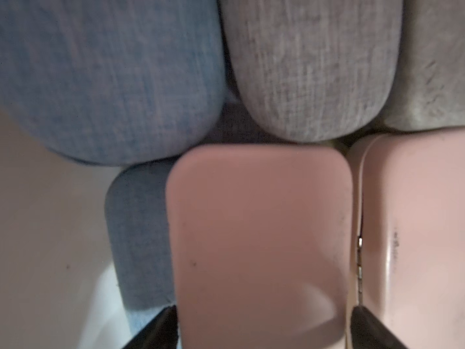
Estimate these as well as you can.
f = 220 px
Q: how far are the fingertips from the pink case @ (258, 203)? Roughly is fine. That's about 5 centimeters.
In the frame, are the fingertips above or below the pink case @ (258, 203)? In the frame, the fingertips are below the pink case @ (258, 203).
